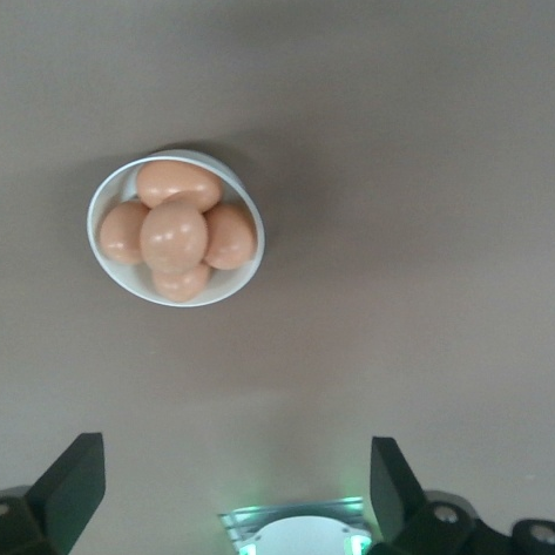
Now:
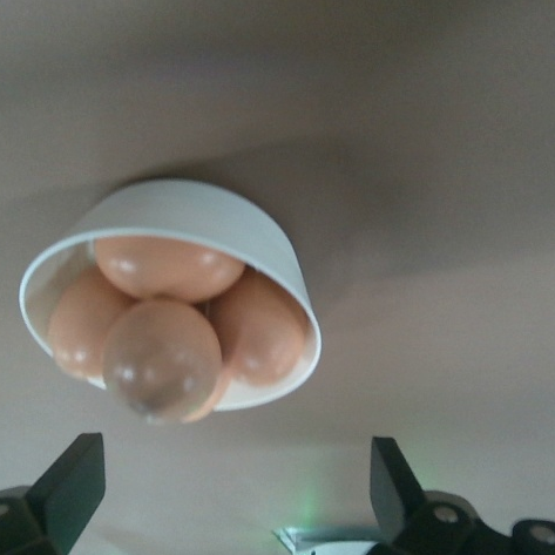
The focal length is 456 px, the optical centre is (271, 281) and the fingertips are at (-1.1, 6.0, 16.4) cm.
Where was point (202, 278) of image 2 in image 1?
[200, 193]
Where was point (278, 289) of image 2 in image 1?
[241, 209]
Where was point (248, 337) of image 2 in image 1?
[221, 235]
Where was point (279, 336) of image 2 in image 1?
[239, 238]
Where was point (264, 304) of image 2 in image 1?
[233, 217]
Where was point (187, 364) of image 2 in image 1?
[189, 234]
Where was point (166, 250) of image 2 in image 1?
[182, 173]
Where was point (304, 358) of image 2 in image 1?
[251, 259]
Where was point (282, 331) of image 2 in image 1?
[240, 235]
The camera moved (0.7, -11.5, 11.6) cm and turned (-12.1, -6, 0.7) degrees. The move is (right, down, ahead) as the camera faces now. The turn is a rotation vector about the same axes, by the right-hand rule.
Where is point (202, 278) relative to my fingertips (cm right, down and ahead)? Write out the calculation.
In image 1: (200, 193)
Lens distortion: small
Corrected for the turn = (200, 193) rotated by (12.1, 6, -0.7) degrees = (244, 89)
Parallax in y = 89 − 278 = -189 px
Pixels from centre = 89 − 281 = -192 px
Depth = (focal length × move down − pixels from centre × move ahead) / parallax = (456 × (-11.5) − (-192) × 11.6) / (-189) = (-5244 − (-2227.2)) / (-189) = -3016.8 / (-189) = 16.0 cm
Right of the camera = (x − centre x) × depth / focal length = (202 − 271) × 16.0 / 456 = -2.4 cm
Down from the camera = (y − centre y) × depth / focal length = (278 − 281) × 16.0 / 456 = -0.1 cm
From the fingertips = (right, down, depth) − fingertips = (-2.4, -0.1, 16.0) − (-1.1, 6.0, 16.4) = (-1.3, -6.1, -0.4) cm
Between the fingers? no
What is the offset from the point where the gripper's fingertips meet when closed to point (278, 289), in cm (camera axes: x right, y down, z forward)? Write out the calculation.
In image 1: (241, 209)
Lens distortion: small
Corrected for the turn = (241, 209) rotated by (12.1, 6, -0.7) degrees = (287, 106)
Parallax in y = 106 − 289 = -183 px
Pixels from centre = 106 − 281 = -175 px
Depth = (focal length × move down − pixels from centre × move ahead) / parallax = (456 × (-11.5) − (-175) × 11.6) / (-183) = (-5244 − (-2030)) / (-183) = -3214 / (-183) = 17.6 cm
Right of the camera = (x − centre x) × depth / focal length = (278 − 271) × 17.6 / 456 = 0.3 cm
Down from the camera = (y − centre y) × depth / focal length = (289 − 281) × 17.6 / 456 = 0.3 cm
From the fingertips = (right, down, depth) − fingertips = (0.3, 0.3, 17.6) − (-1.1, 6.0, 16.4) = (1.4, -5.7, 1.2) cm
Between the fingers? no
